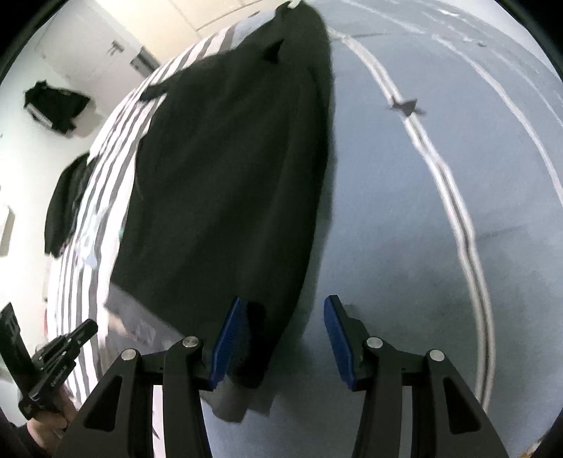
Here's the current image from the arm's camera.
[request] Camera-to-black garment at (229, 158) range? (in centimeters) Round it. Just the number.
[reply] 19
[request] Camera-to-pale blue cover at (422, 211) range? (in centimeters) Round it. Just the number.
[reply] 13
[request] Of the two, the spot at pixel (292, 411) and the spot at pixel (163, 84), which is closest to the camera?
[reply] spot at pixel (292, 411)
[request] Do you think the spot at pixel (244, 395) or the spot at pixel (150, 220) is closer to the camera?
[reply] spot at pixel (244, 395)
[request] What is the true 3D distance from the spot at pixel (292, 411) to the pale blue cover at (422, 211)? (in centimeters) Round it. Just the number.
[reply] 17
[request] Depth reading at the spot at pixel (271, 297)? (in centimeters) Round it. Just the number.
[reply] 14
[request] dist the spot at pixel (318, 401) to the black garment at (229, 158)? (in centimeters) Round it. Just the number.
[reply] 21
